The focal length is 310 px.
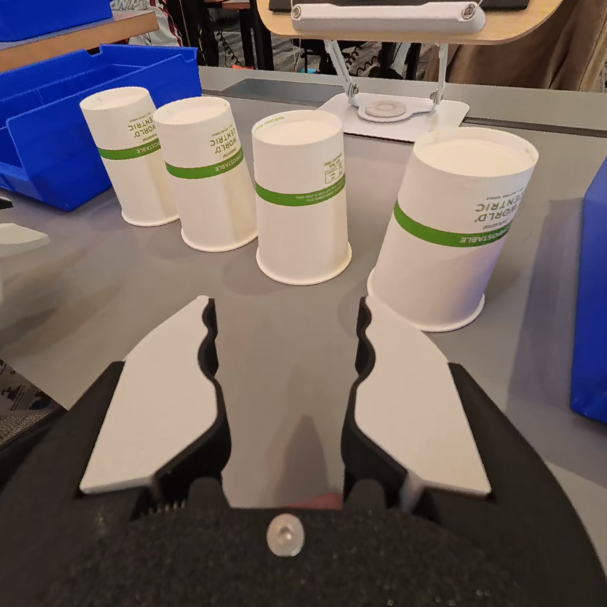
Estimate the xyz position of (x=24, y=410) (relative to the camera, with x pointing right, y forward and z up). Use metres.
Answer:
(-0.634, 0.658, -0.244)

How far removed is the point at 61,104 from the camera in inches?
12.69

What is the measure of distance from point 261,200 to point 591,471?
10.15 inches

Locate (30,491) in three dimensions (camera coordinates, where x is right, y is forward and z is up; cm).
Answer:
(-5.2, 5.4, -3.6)

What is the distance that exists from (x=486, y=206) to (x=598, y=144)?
0.392 meters

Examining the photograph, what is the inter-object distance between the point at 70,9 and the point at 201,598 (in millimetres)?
1061

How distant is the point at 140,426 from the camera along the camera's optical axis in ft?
0.222

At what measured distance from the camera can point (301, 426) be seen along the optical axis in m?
0.187

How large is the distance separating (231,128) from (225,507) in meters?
0.277

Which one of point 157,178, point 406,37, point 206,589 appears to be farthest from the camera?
point 406,37

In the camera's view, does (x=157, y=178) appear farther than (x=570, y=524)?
Yes

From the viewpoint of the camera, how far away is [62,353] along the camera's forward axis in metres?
0.230

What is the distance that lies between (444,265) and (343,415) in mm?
112

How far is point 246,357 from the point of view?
22.3cm

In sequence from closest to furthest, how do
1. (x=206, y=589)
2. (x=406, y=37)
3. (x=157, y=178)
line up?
(x=206, y=589)
(x=157, y=178)
(x=406, y=37)

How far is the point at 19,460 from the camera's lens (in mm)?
322

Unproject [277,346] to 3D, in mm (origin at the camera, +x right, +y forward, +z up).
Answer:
(-20, 228, -33)

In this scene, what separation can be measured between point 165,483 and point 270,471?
0.127 m

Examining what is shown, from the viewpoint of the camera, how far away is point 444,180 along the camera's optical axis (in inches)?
6.65

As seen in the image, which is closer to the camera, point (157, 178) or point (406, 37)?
point (157, 178)

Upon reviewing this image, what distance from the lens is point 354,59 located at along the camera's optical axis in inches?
89.67

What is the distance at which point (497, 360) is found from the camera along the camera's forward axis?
0.214m
